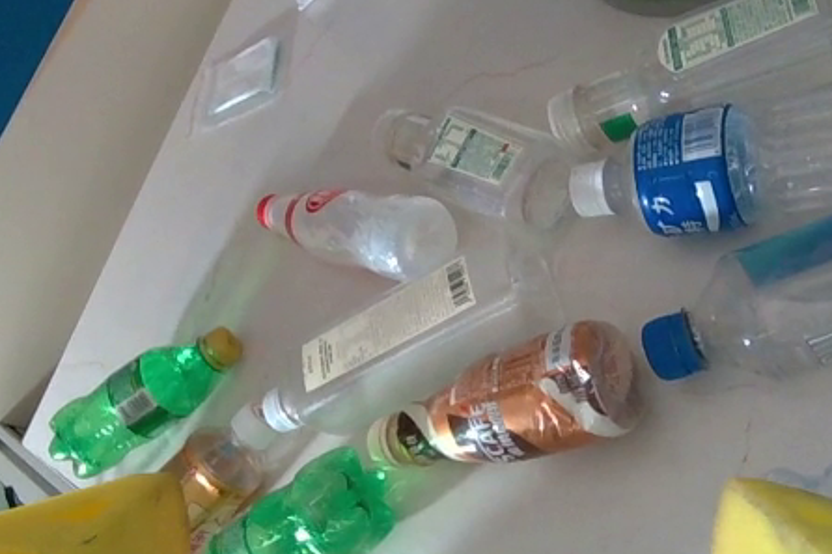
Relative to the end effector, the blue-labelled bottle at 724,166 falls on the right.
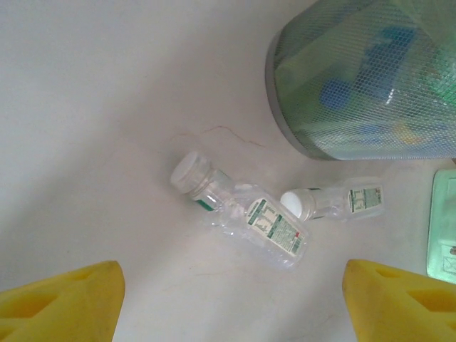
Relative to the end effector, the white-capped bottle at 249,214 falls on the right.
